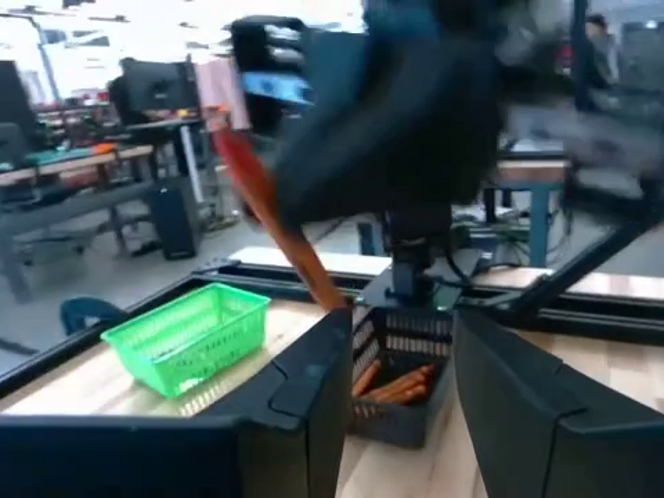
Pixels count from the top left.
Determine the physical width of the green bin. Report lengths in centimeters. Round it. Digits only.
16
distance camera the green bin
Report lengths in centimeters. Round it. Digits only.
45
